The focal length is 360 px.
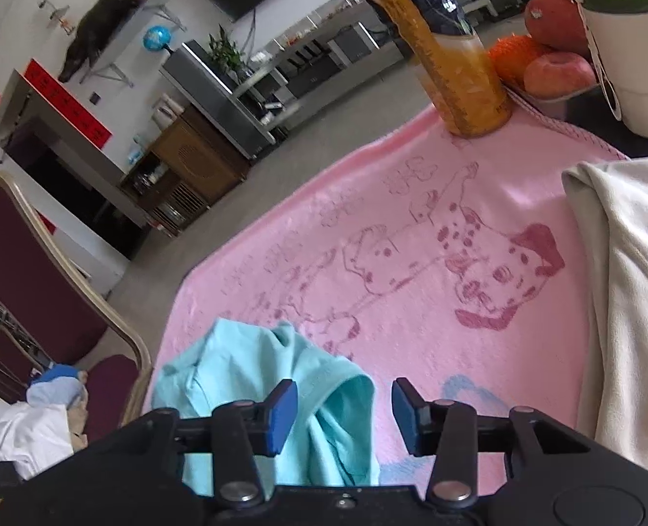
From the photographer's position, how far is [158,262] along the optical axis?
104.71 inches

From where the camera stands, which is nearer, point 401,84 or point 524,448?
point 524,448

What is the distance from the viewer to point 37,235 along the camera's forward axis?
52.2cm

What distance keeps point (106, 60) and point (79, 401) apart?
252.8 cm

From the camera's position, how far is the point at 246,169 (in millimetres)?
2411

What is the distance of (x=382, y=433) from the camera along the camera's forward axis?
0.23 m

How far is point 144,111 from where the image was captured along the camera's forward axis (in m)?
2.32

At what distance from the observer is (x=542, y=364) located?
19.2 cm

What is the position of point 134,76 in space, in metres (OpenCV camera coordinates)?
(-1.367, -1.369, 2.125)

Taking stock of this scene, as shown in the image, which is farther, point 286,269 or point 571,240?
point 286,269

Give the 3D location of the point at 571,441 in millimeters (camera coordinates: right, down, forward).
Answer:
(57, 40, 62)

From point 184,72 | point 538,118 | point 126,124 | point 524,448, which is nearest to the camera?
point 524,448

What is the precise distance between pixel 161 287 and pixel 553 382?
2393mm

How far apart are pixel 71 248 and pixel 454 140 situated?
3.90 meters

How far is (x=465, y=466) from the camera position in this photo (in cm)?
5.9

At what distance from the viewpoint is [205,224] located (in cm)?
237.1

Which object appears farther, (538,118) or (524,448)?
(538,118)

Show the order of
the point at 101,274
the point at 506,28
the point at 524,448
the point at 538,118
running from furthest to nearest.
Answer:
the point at 101,274
the point at 506,28
the point at 538,118
the point at 524,448

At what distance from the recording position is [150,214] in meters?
2.55

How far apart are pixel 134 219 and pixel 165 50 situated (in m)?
2.17

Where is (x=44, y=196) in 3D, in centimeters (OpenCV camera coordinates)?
(-284.2, -76.3, 286.4)

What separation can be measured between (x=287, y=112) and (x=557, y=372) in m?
2.30

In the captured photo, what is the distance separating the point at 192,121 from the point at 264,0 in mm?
911
